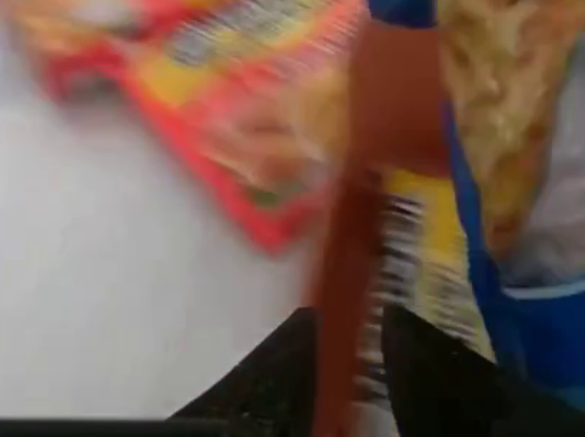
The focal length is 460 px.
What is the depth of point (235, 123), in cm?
19.7
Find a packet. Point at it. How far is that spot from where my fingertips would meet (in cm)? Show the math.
Where the fingertips would meet: at (347, 323), depth ≈ 10.9 cm
Packet: at (235, 73), depth ≈ 20.4 cm
Forward = object depth - fingertip depth = 20.4 - 10.9 = 9.5 cm
Right of the fingertips ≈ -4.0 cm
Down from the fingertips ≈ -9.4 cm
Distance = √(forward² + right² + down²) = √(9.5² + (-4.0)² + (-9.4)²) = 14.0 cm
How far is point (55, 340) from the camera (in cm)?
17.4
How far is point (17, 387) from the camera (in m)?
0.166
